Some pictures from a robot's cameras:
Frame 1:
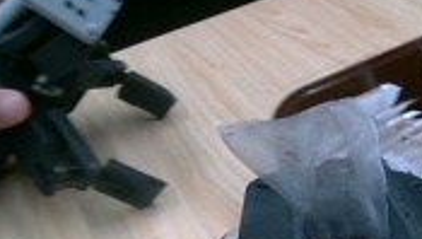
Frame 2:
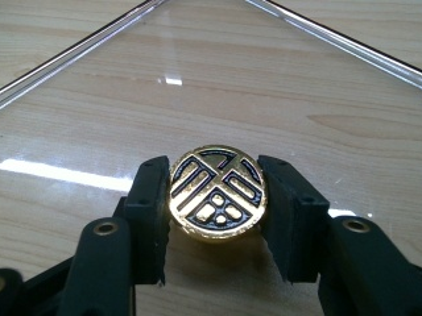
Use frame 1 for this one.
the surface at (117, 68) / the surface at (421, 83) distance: 215 mm
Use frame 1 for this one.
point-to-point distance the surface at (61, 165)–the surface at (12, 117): 36 mm
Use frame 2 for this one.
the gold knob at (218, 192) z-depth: 87 mm
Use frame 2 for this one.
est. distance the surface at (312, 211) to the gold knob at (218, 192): 27 mm
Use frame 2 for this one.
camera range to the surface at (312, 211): 71 mm
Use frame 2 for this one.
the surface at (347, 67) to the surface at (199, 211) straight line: 129 mm
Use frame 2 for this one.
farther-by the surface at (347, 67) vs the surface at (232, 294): 59 mm
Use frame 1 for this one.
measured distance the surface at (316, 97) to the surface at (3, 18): 178 mm
